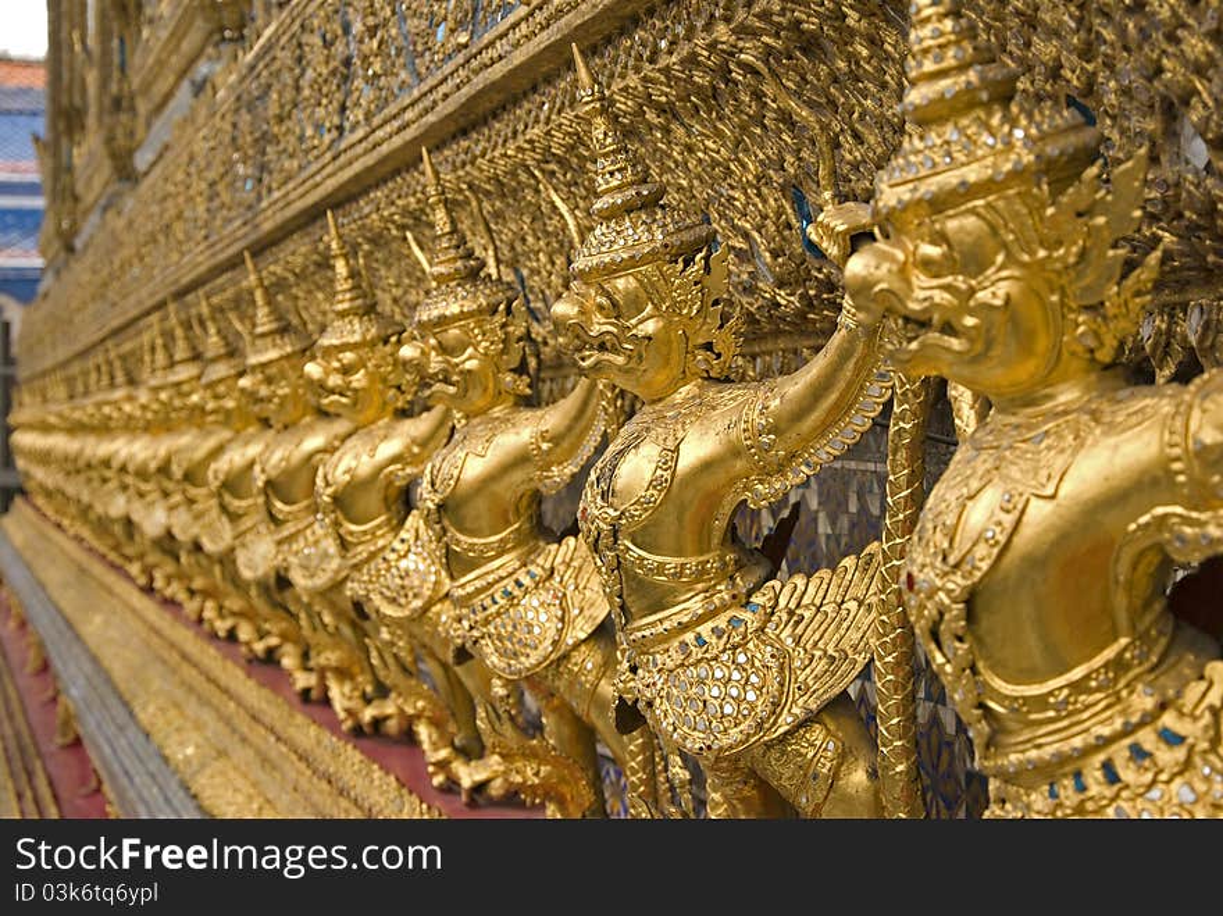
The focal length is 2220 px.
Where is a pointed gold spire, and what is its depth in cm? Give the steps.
Pixel: (626, 200)
Edge pixels: (573, 45), (648, 262)
Apparent size = sqrt((648 - 573)**2 + (262 - 45)**2) = 230 px
True size ~ 23.5 cm
Depth = focal length * true size / apparent size = 2220 * 23.5 / 230 = 226.8 cm
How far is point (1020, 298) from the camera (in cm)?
177.6
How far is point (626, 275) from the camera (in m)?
2.241
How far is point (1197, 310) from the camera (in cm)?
198.3
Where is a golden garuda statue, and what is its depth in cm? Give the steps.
Pixel: (685, 499)
Edge pixels: (574, 49), (797, 811)
Apparent size = sqrt((797 - 574)**2 + (811 - 49)**2) = 794 px
True size ~ 80.3 cm
Depth = focal length * true size / apparent size = 2220 * 80.3 / 794 = 224.5 cm
